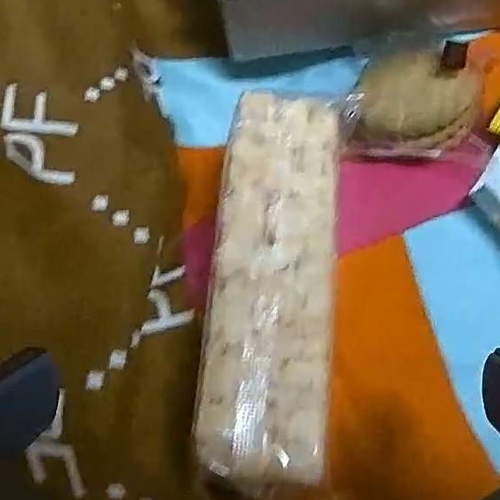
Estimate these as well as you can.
Q: With the gripper opened to 2 cm, will the rice bar fit between the fingers? (Y/N)
A: N
Q: Which object has the greater depth, the shallow grey tray or the rice bar?
A: shallow grey tray
